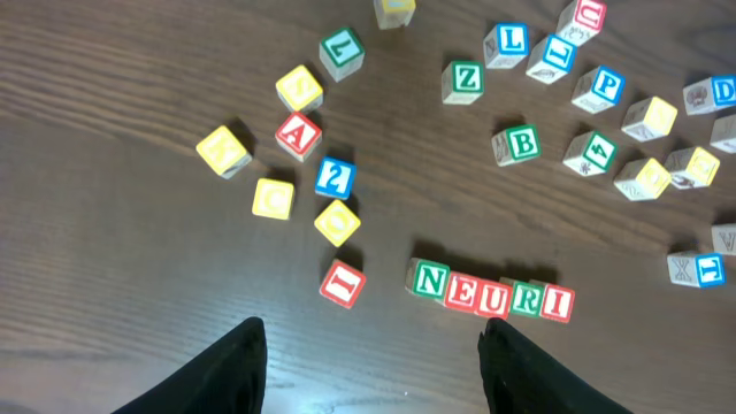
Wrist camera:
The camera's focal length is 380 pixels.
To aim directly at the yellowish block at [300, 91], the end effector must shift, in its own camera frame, up.
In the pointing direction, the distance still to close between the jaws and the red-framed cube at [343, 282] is 7.2 inches.
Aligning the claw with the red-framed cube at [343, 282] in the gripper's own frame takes 0.9 inches left and 4.8 inches down.
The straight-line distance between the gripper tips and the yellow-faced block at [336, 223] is 8.8 inches.
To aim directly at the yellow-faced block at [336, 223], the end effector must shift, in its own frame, down.
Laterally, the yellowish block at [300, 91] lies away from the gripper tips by 2.3 inches left.
